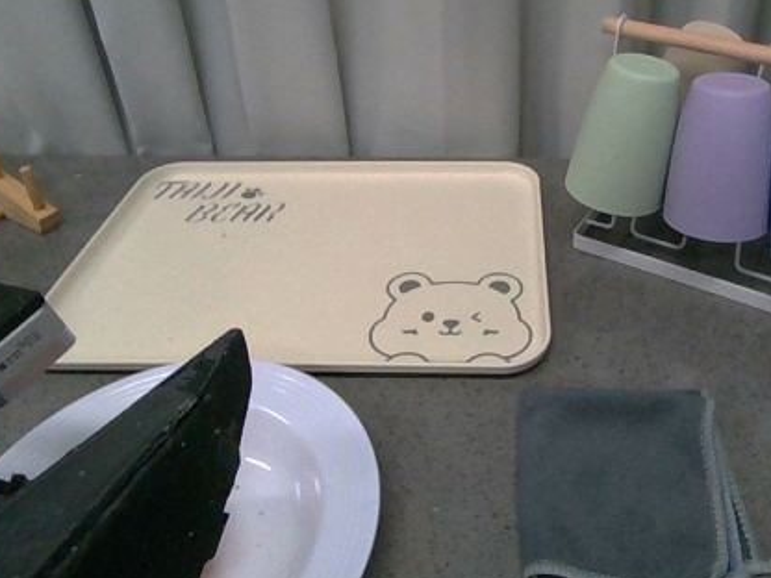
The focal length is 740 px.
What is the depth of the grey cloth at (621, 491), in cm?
41.1
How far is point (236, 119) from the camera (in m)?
0.758
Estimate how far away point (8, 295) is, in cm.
31.9
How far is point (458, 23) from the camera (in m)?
0.681
